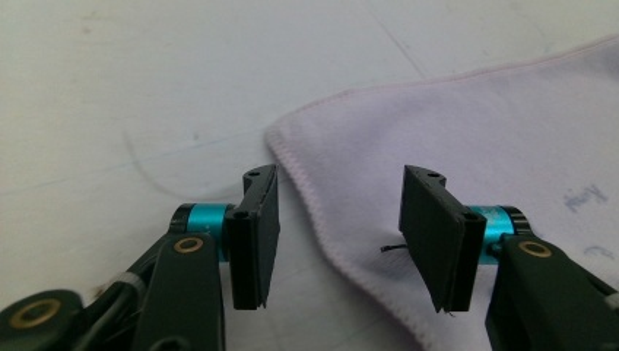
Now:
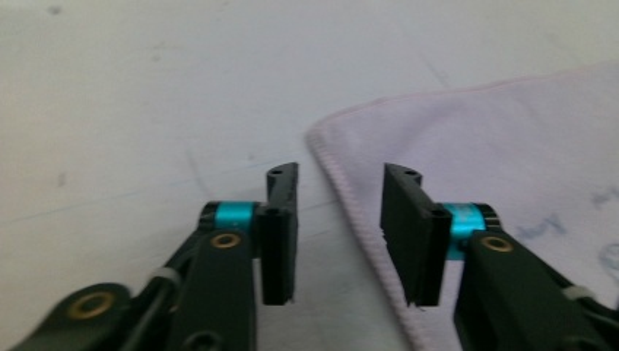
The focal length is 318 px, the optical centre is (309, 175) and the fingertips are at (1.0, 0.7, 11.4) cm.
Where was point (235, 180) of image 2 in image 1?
[178, 162]
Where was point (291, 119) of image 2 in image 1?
[241, 96]
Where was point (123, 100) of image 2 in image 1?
[47, 77]
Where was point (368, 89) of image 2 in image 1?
[330, 72]
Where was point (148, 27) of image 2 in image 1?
out of view
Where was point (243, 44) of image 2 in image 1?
[188, 16]
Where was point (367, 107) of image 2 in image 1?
[331, 100]
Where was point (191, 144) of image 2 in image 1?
[128, 124]
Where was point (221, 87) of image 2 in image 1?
[162, 62]
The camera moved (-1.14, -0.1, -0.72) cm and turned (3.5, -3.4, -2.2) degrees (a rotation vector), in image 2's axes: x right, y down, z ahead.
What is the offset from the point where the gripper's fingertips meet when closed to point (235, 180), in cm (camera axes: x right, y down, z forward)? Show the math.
Match in image 1: (178, 162)
Lens distortion: small
Corrected for the turn = (178, 162) rotated by (-3.5, 3.4, 2.2) degrees = (200, 177)
Disparity in x = 200 - 235 = -35 px
Pixels from centre = 200 - 309 = -109 px
Depth = (focal length · move right - pixels from centre · move ahead) / disparity = (318 · (-1.14) - (-109) · (-0.72)) / (-35) = (-362.52 - 78.48) / (-35) = -441 / (-35) = 12.6 cm
Right of the camera = (x - centre x) · depth / focal length = (235 - 309) · 12.6 / 318 = -2.9 cm
Down from the camera = (y - centre y) · depth / focal length = (180 - 175) · 12.6 / 318 = 0.2 cm
Offset = (right, down, depth) - fingertips = (-2.9, 0.2, 12.6) - (1.0, 0.7, 11.4) = (-3.9, -0.5, 1.2) cm
Between the fingers? maybe
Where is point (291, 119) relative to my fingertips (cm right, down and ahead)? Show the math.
Match in image 1: (241, 96)
Lens distortion: small
Corrected for the turn = (241, 96) rotated by (-3.5, 3.4, 2.2) degrees = (264, 115)
Disparity in x = 264 - 291 = -27 px
Pixels from centre = 264 - 309 = -45 px
Depth = (focal length · move right - pixels from centre · move ahead) / disparity = (318 · (-1.14) - (-45) · (-0.72)) / (-27) = (-362.52 - 32.4) / (-27) = -394.92 / (-27) = 14.6 cm
Right of the camera = (x - centre x) · depth / focal length = (291 - 309) · 14.6 / 318 = -0.8 cm
Down from the camera = (y - centre y) · depth / focal length = (119 - 175) · 14.6 / 318 = -2.6 cm
Offset = (right, down, depth) - fingertips = (-0.8, -2.6, 14.6) - (1.0, 0.7, 11.4) = (-1.8, -3.3, 3.2) cm
Between the fingers? no
